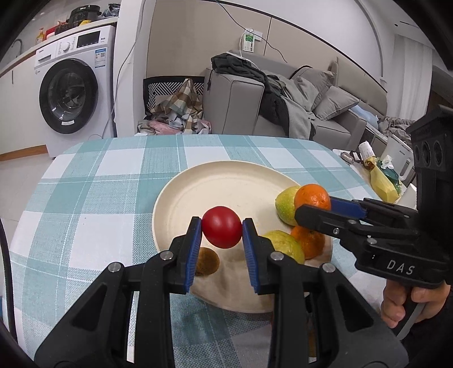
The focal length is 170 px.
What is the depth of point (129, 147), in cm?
28.7
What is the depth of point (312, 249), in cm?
14.5
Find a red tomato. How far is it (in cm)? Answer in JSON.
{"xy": [220, 224], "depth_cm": 11.3}
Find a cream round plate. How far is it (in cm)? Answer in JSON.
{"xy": [247, 188], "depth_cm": 23.7}
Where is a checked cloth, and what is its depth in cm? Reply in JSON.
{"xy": [87, 215], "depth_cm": 16.2}
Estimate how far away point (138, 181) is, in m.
0.226
